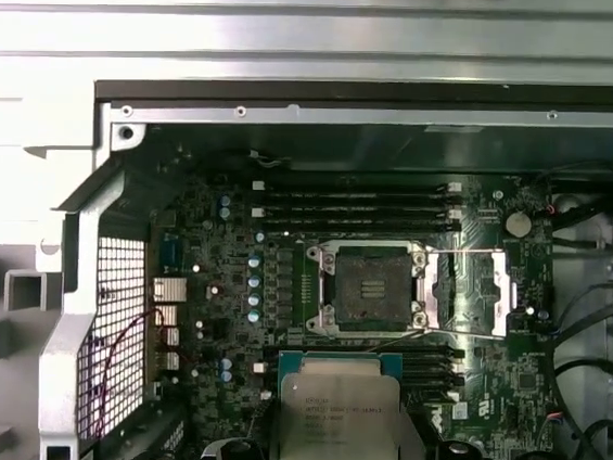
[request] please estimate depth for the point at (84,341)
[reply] 18.7 centimeters
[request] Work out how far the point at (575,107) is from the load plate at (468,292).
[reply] 17.8 centimeters
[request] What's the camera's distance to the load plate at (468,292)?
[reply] 33.2 centimeters
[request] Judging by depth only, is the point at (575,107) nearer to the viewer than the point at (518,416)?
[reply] yes
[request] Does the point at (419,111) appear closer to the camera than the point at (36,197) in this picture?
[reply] yes
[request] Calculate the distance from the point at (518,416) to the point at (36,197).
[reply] 42.5 centimeters
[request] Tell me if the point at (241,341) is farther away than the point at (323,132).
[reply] yes
